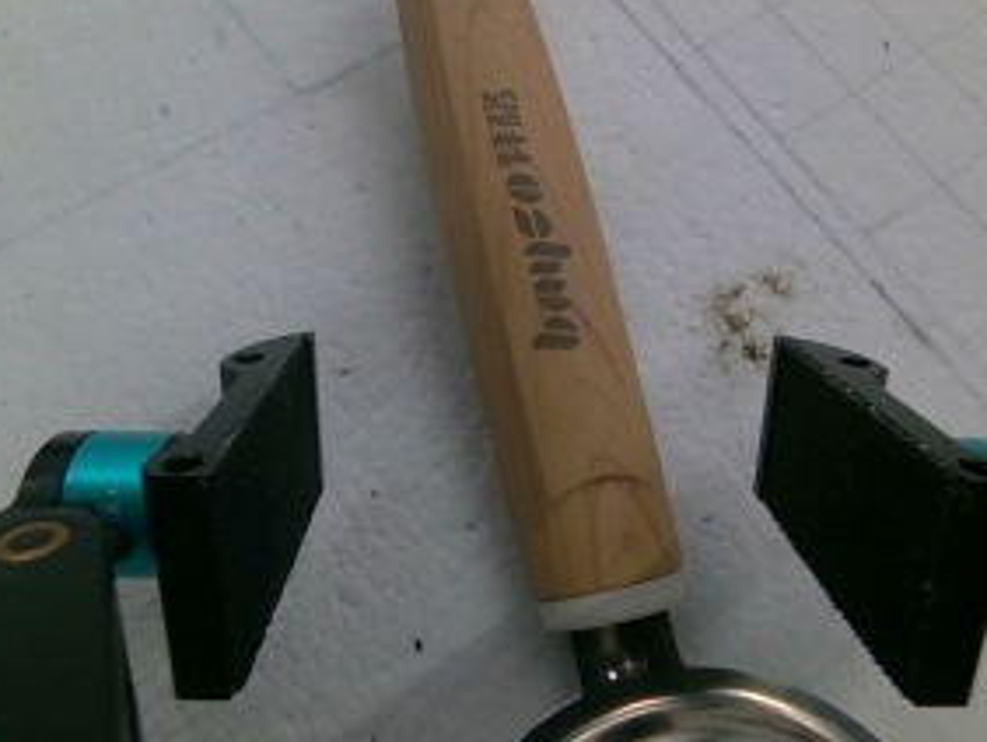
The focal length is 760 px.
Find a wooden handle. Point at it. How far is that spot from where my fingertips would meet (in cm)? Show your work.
Where the fingertips would meet: pixel (534, 400), depth ~ 11.4 cm
Wooden handle: pixel (526, 253), depth ~ 10.7 cm
Forward = object depth - fingertip depth = 10.7 - 11.4 = -0.7 cm
Right of the fingertips ~ -0.2 cm
Down from the fingertips ~ -2.1 cm
Straight-line distance = sqrt(forward**2 + right**2 + down**2) = sqrt((-0.7)**2 + (-0.2)**2 + (-2.1)**2) = 2.2 cm
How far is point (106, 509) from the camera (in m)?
0.072
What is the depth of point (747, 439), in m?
0.122
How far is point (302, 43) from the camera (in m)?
0.142
